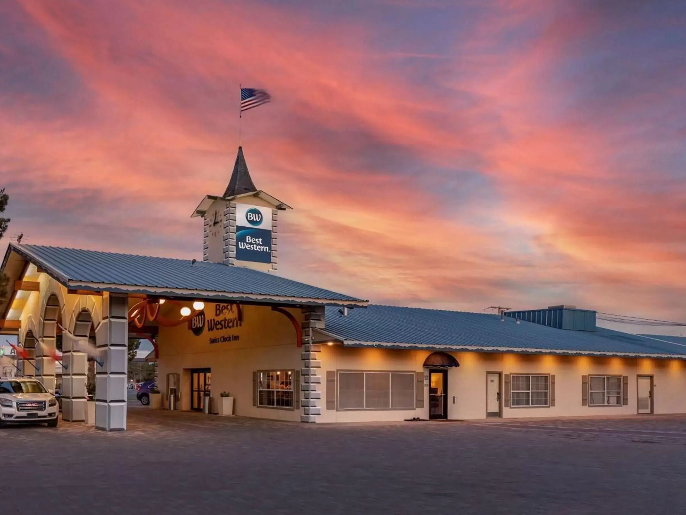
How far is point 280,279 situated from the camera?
2823 cm

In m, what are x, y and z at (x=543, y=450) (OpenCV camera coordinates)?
(4.71, 4.54, 17.20)

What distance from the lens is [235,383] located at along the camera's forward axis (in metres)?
30.7

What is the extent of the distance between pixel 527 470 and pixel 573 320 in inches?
1172

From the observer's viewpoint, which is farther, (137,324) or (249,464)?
(137,324)

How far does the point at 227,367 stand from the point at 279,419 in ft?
16.7

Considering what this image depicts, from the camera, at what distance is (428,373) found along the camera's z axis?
28980 millimetres

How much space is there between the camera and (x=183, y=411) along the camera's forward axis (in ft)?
110

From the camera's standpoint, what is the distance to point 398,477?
12284mm

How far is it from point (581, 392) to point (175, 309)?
19799 millimetres

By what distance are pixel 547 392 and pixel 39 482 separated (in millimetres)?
26225

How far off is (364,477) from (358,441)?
22.3ft

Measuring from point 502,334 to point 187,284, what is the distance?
17.3 meters

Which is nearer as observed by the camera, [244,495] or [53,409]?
[244,495]

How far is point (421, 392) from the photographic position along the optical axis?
2860cm

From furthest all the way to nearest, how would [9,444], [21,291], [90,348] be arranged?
[21,291] → [90,348] → [9,444]

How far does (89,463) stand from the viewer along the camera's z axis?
1339 cm

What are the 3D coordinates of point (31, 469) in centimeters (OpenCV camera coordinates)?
(-544, 370, 1244)

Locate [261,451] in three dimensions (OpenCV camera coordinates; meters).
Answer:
(-1.80, 4.31, 15.99)

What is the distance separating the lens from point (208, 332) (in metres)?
33.3

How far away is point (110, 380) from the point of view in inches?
831

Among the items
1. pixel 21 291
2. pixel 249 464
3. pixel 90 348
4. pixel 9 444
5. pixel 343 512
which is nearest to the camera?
pixel 343 512

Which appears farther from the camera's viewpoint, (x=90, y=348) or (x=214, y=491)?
(x=90, y=348)
